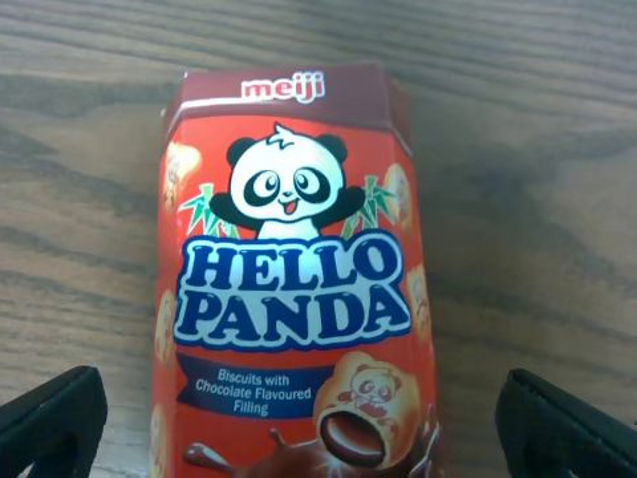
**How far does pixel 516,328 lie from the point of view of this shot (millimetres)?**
Close to 150 millimetres.

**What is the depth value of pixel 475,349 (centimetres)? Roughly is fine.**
About 15 centimetres from the camera.

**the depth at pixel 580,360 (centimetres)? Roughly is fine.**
Roughly 15 centimetres.

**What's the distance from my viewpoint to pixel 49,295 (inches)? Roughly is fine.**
Somewhere near 6 inches.

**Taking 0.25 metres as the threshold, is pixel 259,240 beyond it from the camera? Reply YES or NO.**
NO

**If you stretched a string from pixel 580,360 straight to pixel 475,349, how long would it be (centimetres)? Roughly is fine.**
~4 centimetres

